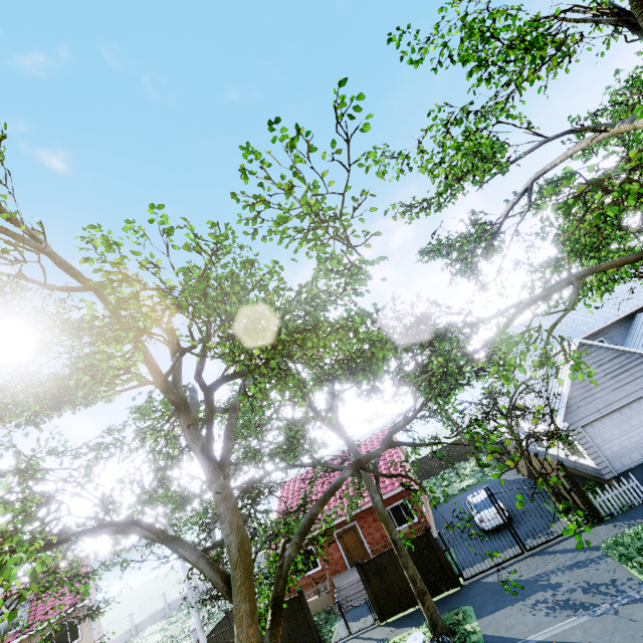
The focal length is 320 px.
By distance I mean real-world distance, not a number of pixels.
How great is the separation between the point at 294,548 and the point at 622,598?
444 inches

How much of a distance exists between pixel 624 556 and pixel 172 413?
56.8ft

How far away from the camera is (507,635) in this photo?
1072cm

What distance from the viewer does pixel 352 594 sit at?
58.3 ft

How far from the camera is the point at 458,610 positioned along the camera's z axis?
42.6 ft

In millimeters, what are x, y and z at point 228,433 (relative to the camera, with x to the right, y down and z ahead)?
(-2125, 2562, 7352)

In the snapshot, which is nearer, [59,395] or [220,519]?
[220,519]

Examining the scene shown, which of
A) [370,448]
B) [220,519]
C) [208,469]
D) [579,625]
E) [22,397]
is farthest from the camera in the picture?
[370,448]

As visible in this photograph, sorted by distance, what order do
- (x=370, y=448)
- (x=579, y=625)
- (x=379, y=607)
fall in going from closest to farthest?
1. (x=579, y=625)
2. (x=379, y=607)
3. (x=370, y=448)

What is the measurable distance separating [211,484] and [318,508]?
7.34 ft

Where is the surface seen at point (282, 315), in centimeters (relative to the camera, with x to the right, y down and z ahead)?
(-73, -10, 609)

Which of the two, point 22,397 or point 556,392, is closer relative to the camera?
point 22,397

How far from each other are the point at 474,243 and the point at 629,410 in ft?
38.8

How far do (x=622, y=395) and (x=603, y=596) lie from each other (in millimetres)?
9836

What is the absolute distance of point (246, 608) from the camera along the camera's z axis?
17.6 feet

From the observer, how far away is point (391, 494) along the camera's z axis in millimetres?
20312

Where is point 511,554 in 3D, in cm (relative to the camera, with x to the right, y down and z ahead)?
(870, 1063, 1470)

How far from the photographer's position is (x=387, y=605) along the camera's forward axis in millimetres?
14797

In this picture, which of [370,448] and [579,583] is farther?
[370,448]

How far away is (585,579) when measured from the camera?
11242 millimetres

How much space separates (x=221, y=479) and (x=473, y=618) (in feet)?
41.3

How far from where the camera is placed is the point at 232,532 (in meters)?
5.88

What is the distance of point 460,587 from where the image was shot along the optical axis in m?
14.3
